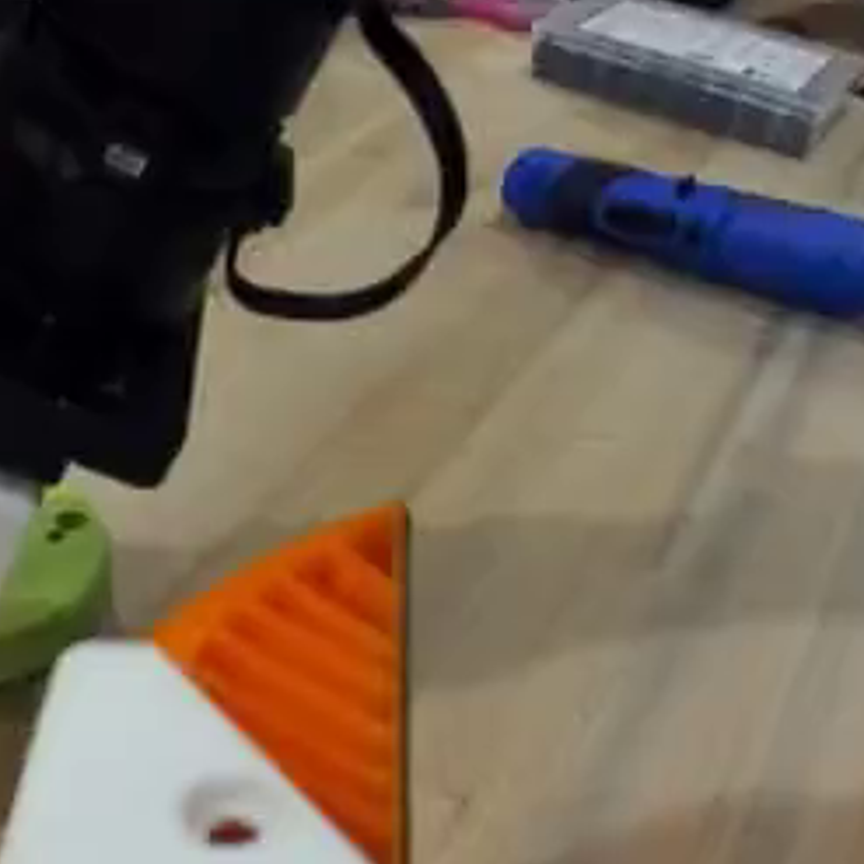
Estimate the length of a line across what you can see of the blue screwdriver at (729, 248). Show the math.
Physical size: about 4.3 cm
Edge pixels: (722, 283), (742, 194)
Size in the image = sqrt((742 - 722)^2 + (283 - 194)^2) = 91 px
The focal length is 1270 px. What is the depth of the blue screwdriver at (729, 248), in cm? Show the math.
Distance from the camera = focal length * physical size / size in the image = 1270 * 4.3 / 91 = 60.0 cm
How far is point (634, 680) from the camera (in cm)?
40.6
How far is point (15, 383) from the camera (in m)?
0.249
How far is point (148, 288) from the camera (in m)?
0.253
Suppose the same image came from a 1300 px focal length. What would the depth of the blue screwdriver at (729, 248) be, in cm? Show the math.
Distance from the camera = focal length * physical size / size in the image = 1300 * 4.3 / 91 = 61.4 cm
